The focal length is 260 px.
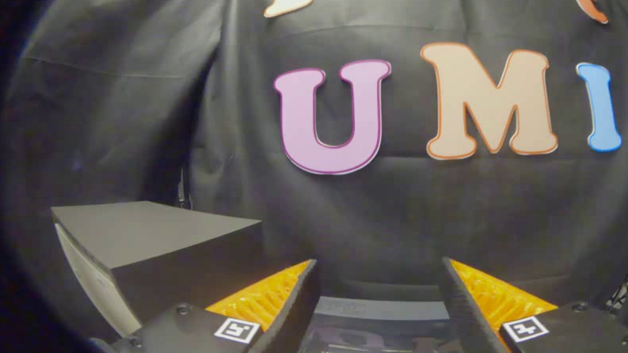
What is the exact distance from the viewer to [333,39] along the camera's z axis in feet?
1.84

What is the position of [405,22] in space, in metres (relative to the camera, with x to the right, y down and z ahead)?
(0.191, -0.425, 0.490)

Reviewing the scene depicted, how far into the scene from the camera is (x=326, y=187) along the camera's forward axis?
610 millimetres

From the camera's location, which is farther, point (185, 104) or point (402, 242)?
point (185, 104)

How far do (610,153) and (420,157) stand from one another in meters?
0.54

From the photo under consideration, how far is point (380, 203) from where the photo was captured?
21.90 inches

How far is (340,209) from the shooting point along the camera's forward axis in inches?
23.65

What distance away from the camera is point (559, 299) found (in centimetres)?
39.2

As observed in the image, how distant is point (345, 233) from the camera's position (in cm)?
60.0

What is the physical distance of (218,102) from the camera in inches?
27.44

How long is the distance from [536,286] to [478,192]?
1.176 feet

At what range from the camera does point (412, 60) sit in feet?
1.58

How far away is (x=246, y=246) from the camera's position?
1.320 ft

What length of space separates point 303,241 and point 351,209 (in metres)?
0.17

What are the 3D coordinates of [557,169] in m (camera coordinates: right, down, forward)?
(0.534, -0.009, 0.391)

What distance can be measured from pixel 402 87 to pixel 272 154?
0.37 metres

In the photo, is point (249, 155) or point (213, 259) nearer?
point (213, 259)

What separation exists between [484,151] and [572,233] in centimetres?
35.8

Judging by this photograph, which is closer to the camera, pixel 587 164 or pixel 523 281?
pixel 587 164

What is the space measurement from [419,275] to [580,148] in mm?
538

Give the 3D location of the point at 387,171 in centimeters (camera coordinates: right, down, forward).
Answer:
(15.6, -1.2, 53.6)
